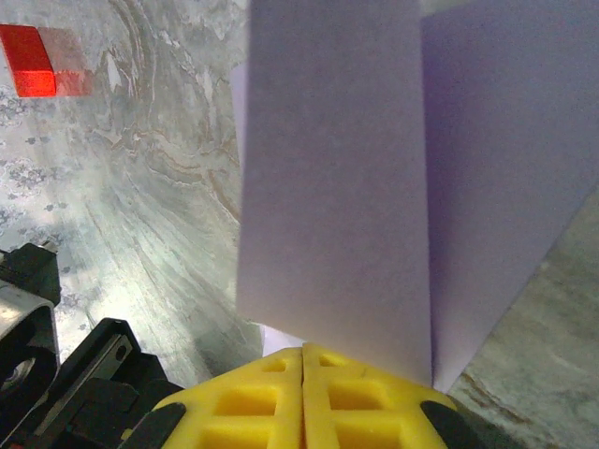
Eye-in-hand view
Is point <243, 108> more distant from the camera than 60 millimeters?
yes
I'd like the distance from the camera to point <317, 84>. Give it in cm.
Approximately 7.2 centimeters.
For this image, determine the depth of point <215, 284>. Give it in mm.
141 millimeters.
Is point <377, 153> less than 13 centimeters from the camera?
yes
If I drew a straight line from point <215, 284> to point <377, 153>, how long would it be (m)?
I get 0.095 meters.
